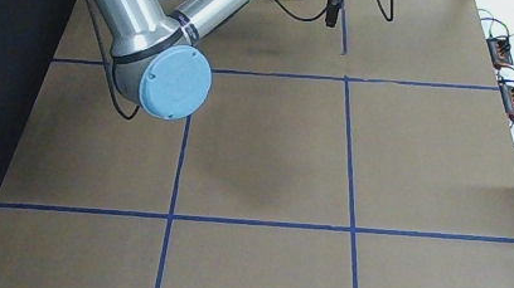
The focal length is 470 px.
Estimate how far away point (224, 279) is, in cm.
94.9
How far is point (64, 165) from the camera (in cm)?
109.4
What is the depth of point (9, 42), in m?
1.212
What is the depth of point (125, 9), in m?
0.661
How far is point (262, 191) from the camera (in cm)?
105.4
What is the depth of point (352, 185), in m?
1.061
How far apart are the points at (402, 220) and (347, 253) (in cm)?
14.7
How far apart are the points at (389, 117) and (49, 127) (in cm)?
84.6
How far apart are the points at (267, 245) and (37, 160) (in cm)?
57.6
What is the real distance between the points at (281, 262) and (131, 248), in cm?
31.8
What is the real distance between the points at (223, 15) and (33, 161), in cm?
58.9
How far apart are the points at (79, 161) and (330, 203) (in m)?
0.591
